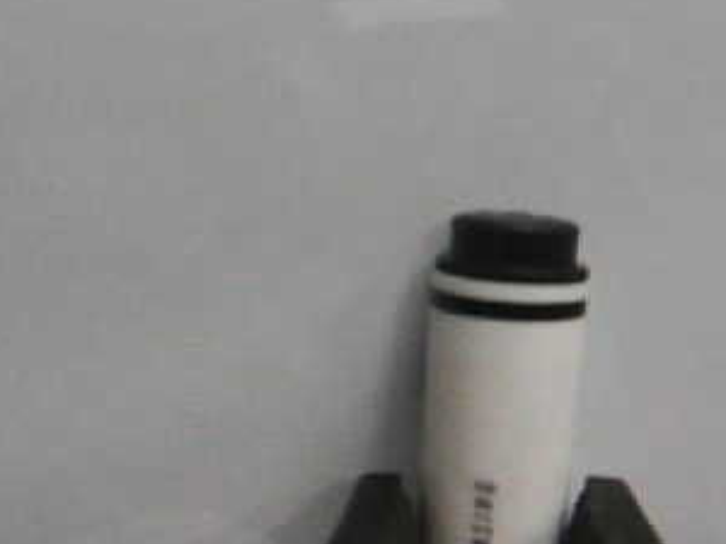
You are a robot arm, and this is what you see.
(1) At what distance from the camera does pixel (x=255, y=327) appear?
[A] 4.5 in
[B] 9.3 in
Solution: [A]
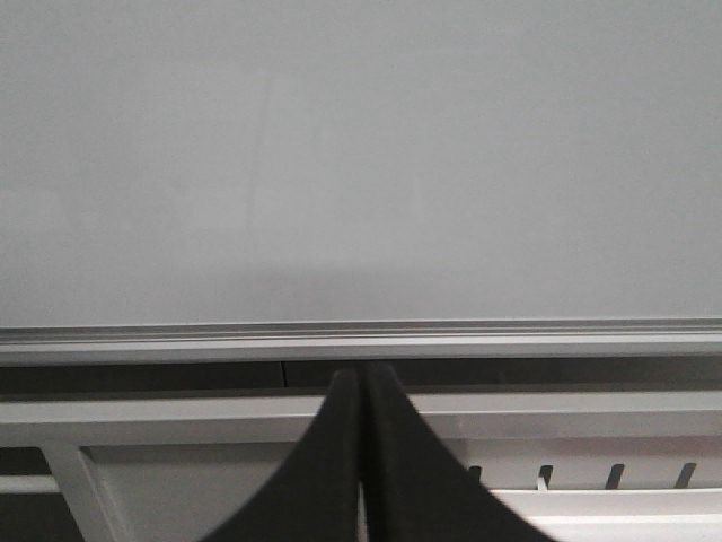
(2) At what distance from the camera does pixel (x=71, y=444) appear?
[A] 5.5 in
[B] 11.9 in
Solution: [B]
